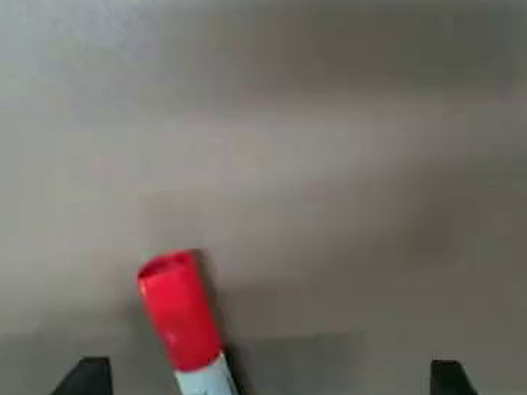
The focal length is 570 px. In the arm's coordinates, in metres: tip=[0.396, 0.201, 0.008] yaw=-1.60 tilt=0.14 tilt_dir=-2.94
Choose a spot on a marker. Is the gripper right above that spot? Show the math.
Marker: pixel (170, 280)
Spot straight below the gripper: (275, 345)
Gap right in the picture ≈ -0.026 m
Gap up in the picture ≈ 0.028 m
Picture right, in the arm's axes = (cos(yaw), sin(yaw)) = (cos(-1.60), sin(-1.60)) = (-0.029, -1.000)
Picture up, in the arm's axes = (-sin(yaw), cos(yaw)) = (1.000, -0.029)
Move = gap right · picture right + gap up · picture up = -0.026 · (-0.029, -1.000) + 0.028 · (1.000, -0.029) = (0.029, 0.025) m
Goal = tip + move = (0.396, 0.201) + (0.029, 0.025) = (0.425, 0.226) m
Distance to move = √(0.029² + 0.025²) = 0.038 m
Lined up (within 0.02 m)? 0.038 ≥ 0.02, so no
